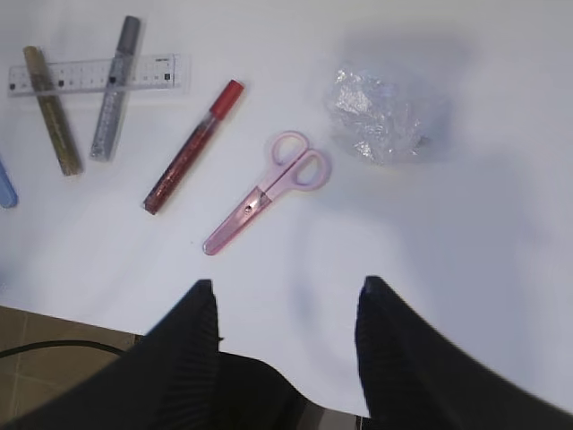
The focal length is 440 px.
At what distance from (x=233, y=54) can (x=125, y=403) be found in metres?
0.346

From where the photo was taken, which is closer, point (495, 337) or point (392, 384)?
point (392, 384)

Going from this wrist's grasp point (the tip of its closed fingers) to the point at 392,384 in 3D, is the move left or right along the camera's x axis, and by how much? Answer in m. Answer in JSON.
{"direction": "right", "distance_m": 0.022}

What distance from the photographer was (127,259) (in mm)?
376

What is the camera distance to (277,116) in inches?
14.21

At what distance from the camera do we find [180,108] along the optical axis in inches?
14.95

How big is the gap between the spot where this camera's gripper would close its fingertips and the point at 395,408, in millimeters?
44

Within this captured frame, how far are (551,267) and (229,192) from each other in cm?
24.4

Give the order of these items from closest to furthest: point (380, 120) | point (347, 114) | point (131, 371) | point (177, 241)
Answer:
point (131, 371) < point (380, 120) < point (347, 114) < point (177, 241)

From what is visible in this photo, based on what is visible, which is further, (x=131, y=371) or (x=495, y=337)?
(x=495, y=337)

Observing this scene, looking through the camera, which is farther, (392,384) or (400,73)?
(400,73)

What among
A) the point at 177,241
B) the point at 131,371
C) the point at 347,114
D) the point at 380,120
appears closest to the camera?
the point at 131,371

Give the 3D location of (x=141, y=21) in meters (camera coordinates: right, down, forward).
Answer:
(-0.132, -0.158, 0.396)

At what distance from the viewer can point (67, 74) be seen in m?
0.399

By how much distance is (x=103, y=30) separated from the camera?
0.404 m

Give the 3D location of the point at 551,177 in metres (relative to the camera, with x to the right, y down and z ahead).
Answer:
(0.187, -0.014, 0.314)

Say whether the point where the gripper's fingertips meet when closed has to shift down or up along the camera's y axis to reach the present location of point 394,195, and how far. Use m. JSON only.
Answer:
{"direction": "up", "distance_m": 0.027}

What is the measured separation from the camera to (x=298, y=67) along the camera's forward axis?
1.186 ft

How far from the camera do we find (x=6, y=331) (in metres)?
1.287

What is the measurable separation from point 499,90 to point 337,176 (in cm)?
13.4

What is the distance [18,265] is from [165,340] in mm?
382

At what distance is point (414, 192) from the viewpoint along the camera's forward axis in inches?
13.09

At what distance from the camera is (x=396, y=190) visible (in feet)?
1.101

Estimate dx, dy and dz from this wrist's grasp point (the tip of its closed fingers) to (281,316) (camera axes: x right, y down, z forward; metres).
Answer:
(-0.004, 0.068, 0.224)

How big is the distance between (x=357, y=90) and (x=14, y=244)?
33.0cm

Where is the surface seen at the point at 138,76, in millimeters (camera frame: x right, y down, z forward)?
(-129, -105, 381)

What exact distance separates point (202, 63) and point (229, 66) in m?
0.025
